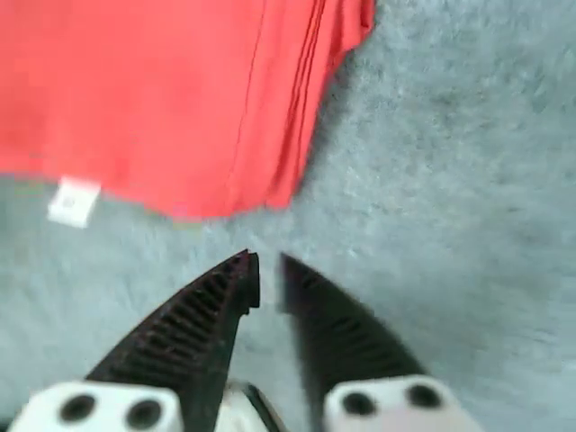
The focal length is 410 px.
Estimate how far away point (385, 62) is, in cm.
17.6
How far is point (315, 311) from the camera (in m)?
0.106
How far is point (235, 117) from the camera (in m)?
0.184
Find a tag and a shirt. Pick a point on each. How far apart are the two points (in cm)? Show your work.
Tag: pixel (73, 202), depth ≈ 20.3 cm
Shirt: pixel (172, 100), depth ≈ 18.3 cm
Offset across the image ≈ 7.1 cm
Depth offset = 20.3 - 18.3 = 2.0 cm
Distance = √(offset across the image² + depth offset²) = √(7.1² + 2.0²) = 7.4 cm
